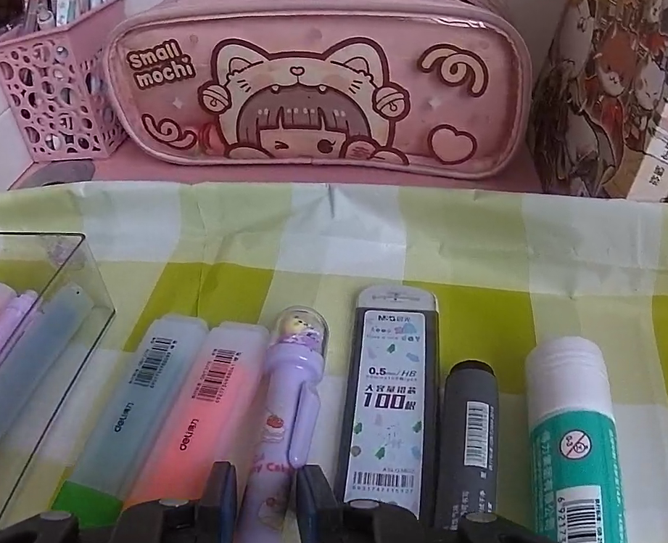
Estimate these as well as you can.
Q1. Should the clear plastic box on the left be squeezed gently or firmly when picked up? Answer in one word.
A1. Gently

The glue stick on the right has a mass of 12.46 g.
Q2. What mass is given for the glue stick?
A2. 12.46 g

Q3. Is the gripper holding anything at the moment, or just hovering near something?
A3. Its dark fingers are on either side of the purple pen, but it isn't clear whether they are gripping it.

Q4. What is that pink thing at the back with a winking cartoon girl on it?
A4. It is a pink zip-up pencil case.

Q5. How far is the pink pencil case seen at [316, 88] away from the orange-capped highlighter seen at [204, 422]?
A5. Estimated: 17.6 centimeters.

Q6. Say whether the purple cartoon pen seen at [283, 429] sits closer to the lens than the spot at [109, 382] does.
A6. Yes.

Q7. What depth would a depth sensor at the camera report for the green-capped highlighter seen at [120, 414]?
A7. It's roughly 17.2 centimeters from the lens.

